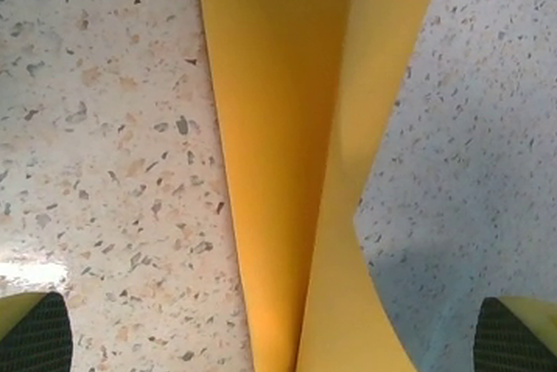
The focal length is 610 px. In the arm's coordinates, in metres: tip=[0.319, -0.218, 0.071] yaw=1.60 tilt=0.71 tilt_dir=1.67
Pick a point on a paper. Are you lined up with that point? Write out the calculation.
Paper: pixel (310, 36)
Going straight down, the gripper lands at: (96, 169)
Error right in the image ≈ 0.060 m
Error up in the image ≈ 0.020 m
Image right, in the arm's axes = (cos(yaw), sin(yaw)) = (cos(1.60), sin(1.60)) = (-0.029, 1.000)
Image up, in the arm's axes = (-sin(yaw), cos(yaw)) = (-1.000, -0.029)
Move = error right * image right + error up * image up = 0.060 * (-0.029, 1.000) + 0.020 * (-1.000, -0.029) = (-0.022, 0.059) m
Target = tip + move = (0.319, -0.218) + (-0.022, 0.059) = (0.297, -0.159) m
Distance to move = sqrt((-0.022)^2 + 0.059^2) = 0.063 m
Lined up (within 0.02 m)? 0.063 >= 0.02, so no
